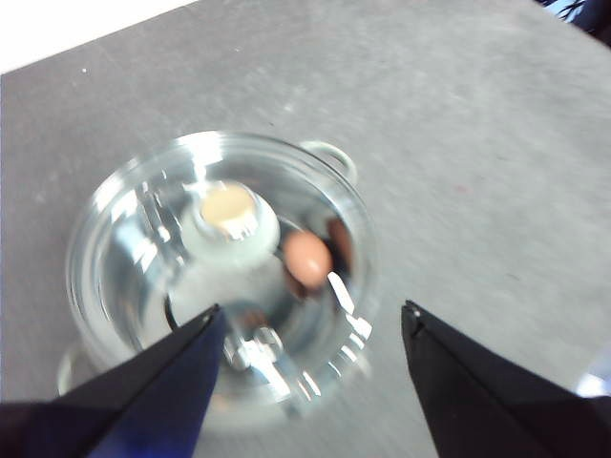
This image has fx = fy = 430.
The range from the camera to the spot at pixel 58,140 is 555 millimeters.
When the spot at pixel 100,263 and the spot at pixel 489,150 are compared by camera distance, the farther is the spot at pixel 489,150.
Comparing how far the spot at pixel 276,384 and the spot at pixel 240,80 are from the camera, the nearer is the spot at pixel 276,384.
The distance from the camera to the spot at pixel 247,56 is 673 millimeters.
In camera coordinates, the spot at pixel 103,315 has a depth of 319 millimeters.
